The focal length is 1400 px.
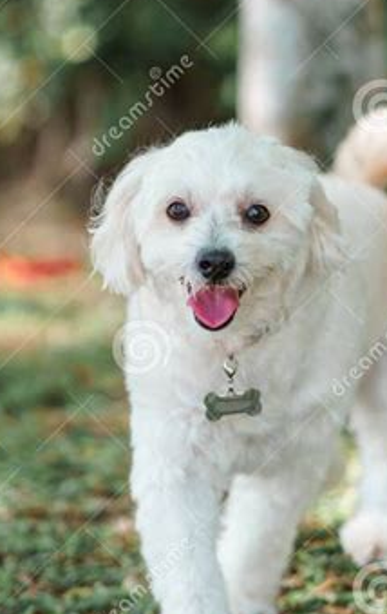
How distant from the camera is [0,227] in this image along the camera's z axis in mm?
9152

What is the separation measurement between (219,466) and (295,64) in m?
2.94

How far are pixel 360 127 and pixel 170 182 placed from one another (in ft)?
4.04

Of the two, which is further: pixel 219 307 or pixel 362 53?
pixel 362 53

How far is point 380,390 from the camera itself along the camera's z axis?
4223 mm

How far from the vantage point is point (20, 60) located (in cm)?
837

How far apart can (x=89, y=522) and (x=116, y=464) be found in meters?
0.51

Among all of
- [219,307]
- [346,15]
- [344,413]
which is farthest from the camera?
[346,15]

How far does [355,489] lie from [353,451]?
0.54m

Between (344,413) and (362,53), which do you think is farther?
(362,53)

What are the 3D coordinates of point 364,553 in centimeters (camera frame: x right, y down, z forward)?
(52, 74, 426)

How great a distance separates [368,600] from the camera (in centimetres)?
405

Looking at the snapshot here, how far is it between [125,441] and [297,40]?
1887mm

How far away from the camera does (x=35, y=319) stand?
23.5ft

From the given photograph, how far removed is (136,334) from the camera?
3.53 metres

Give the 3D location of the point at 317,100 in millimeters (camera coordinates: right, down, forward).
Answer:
(541, -901, 6084)

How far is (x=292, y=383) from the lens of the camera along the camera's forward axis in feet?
11.6

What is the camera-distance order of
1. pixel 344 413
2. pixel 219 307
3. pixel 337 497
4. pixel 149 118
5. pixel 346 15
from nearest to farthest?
1. pixel 219 307
2. pixel 344 413
3. pixel 337 497
4. pixel 346 15
5. pixel 149 118

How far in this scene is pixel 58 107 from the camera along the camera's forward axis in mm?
8811

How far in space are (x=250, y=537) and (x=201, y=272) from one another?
0.97m

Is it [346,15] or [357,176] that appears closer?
[357,176]

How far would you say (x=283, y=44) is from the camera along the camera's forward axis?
6.03 meters

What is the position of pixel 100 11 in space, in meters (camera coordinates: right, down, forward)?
(-0.54, -1.71, 8.10)
